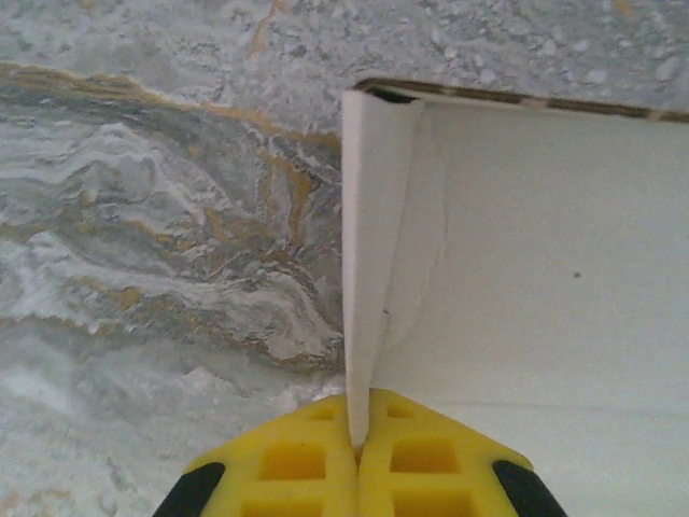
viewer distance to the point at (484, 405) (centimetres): 11.1
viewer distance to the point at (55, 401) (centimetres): 10.8
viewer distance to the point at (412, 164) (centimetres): 9.5
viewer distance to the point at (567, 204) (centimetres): 9.8
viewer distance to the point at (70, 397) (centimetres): 10.8
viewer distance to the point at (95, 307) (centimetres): 10.3
